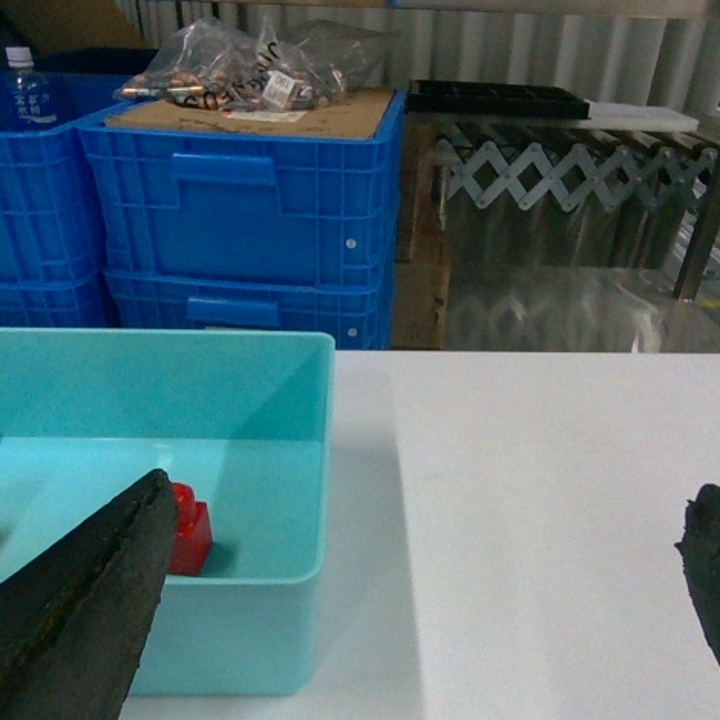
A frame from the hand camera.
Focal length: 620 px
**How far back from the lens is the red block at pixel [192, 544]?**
15.0 in

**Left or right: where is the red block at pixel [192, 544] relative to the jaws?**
left

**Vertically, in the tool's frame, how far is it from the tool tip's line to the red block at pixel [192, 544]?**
down by 8.5 in

